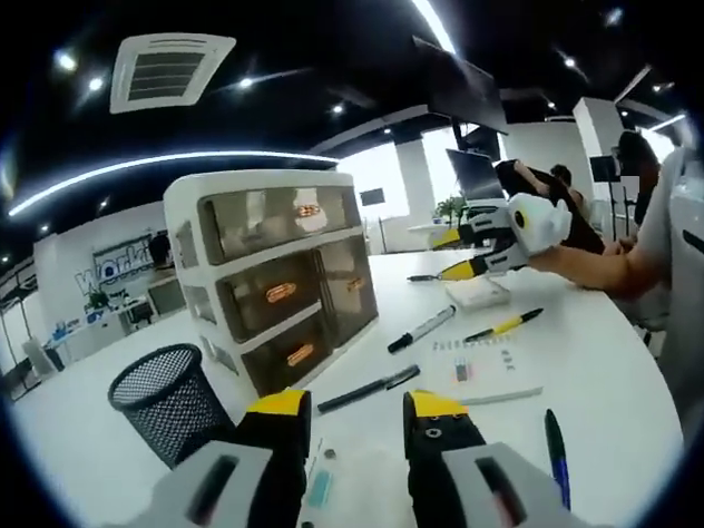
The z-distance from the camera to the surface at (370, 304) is 344 millimeters.
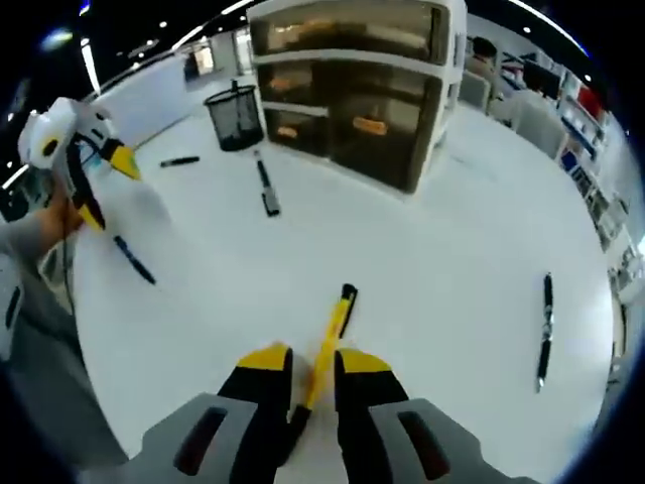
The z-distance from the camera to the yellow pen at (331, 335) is 138 millimeters.
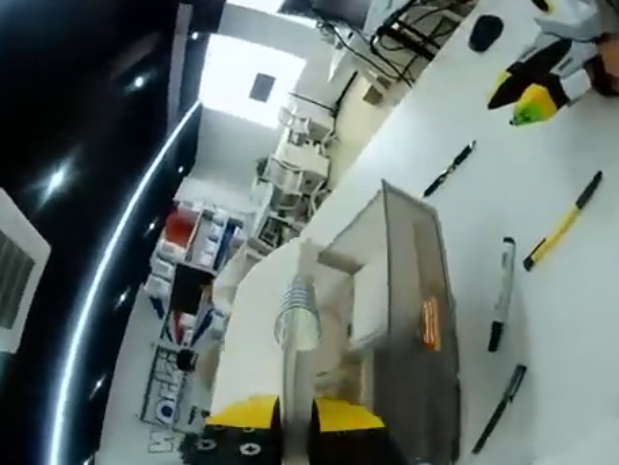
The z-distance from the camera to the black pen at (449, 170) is 435 millimeters.
